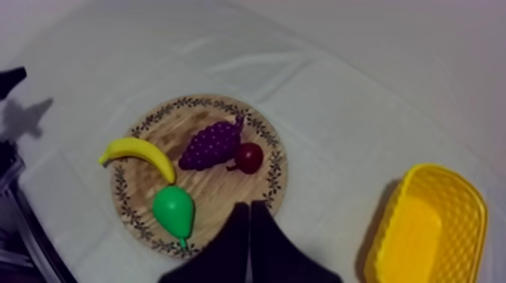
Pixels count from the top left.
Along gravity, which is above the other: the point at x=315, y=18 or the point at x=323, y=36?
It's the point at x=315, y=18.
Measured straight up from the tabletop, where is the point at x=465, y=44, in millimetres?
It's 172 millimeters up.
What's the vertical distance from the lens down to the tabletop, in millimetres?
The camera is at 450 millimeters.
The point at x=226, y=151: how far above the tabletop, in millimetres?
Its height is 41 millimeters.
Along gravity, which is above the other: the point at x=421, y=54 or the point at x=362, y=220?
It's the point at x=421, y=54.
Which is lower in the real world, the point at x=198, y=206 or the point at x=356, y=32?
It's the point at x=198, y=206.
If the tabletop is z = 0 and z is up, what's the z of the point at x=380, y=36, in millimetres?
Its height is 81 millimeters.
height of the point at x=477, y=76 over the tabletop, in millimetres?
Its height is 131 millimeters.
